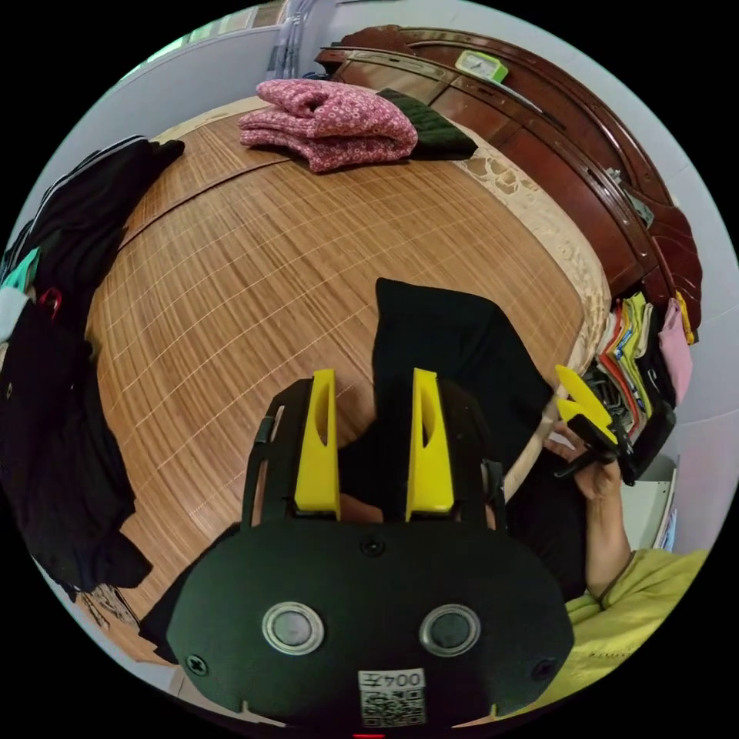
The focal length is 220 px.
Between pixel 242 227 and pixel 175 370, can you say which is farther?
pixel 242 227

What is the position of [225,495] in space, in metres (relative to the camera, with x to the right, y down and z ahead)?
(-0.166, 0.136, 0.193)

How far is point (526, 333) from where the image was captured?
0.337 m

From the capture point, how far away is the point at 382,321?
27.3cm

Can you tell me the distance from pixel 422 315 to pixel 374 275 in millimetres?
89

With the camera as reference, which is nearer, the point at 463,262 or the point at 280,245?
the point at 280,245

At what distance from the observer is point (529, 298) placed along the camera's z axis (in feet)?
1.190

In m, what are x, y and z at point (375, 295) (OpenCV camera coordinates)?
(0.005, -0.108, 0.282)

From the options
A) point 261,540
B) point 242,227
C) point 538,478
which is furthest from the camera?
point 538,478

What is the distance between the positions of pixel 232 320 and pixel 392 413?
0.740 feet

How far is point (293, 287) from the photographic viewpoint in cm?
25.8

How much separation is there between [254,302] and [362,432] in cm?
21.0

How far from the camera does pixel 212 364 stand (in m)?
0.218

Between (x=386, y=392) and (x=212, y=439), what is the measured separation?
211mm

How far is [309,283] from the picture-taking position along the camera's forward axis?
264 mm

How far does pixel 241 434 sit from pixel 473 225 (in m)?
0.564

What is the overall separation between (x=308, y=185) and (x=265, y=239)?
0.158 meters

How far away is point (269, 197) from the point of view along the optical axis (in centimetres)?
27.6

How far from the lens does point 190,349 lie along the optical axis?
21.3 centimetres

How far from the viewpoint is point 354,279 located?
0.920 feet

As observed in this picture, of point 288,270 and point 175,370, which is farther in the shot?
point 288,270

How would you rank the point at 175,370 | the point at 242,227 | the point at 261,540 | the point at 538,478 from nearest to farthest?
the point at 261,540 → the point at 175,370 → the point at 242,227 → the point at 538,478

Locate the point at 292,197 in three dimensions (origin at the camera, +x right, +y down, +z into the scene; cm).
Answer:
(-13.7, -30.8, 28.6)
